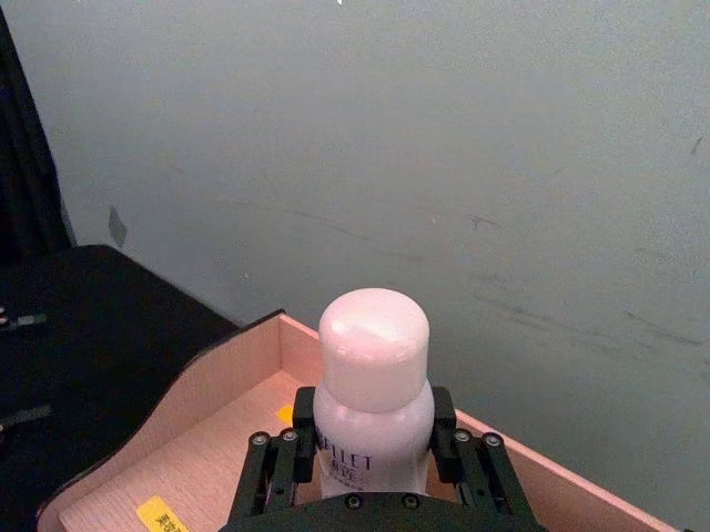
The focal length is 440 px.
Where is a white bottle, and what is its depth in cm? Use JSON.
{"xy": [373, 401], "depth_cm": 12.9}
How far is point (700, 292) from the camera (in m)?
0.239
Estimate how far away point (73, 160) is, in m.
0.741
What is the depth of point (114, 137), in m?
0.619
